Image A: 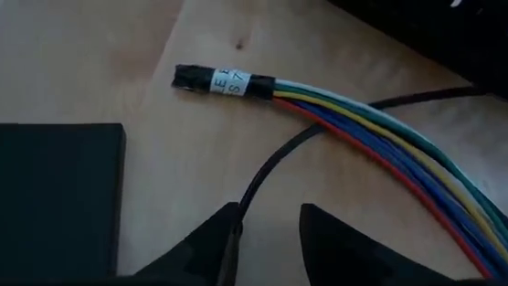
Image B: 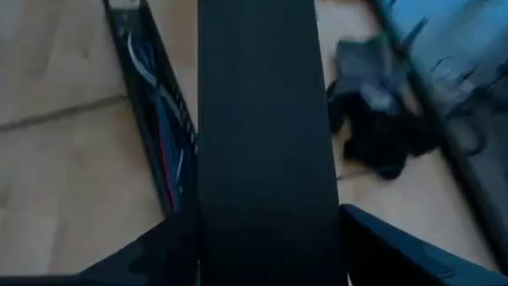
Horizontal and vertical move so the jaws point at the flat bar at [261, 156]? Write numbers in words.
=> Left zero centimetres, up two centimetres.
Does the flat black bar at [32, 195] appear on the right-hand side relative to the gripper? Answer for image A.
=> No.
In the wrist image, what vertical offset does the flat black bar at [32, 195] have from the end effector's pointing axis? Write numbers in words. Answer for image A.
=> Up one centimetre.
